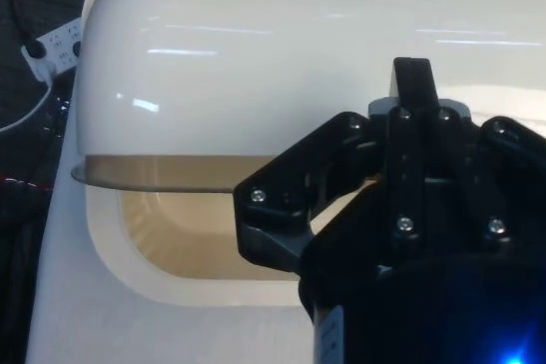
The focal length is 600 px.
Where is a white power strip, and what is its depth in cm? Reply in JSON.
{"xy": [61, 58], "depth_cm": 134.1}
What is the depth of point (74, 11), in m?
1.349
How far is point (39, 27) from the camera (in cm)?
134.7
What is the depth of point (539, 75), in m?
0.317
